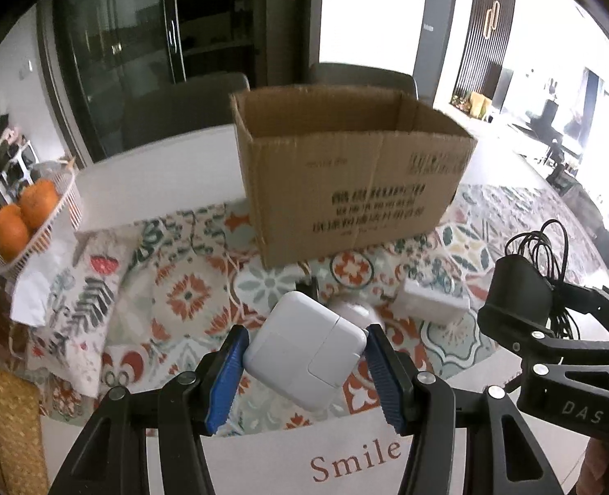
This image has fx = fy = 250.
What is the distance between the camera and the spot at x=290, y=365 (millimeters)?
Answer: Roughly 96 mm.
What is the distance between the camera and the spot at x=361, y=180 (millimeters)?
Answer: Roughly 210 mm.
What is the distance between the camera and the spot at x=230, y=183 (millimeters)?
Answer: Roughly 382 mm.
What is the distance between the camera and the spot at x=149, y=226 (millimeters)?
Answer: Roughly 323 mm.
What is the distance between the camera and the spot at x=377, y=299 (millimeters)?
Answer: Roughly 259 mm.
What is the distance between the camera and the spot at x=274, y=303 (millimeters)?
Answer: Roughly 254 mm.
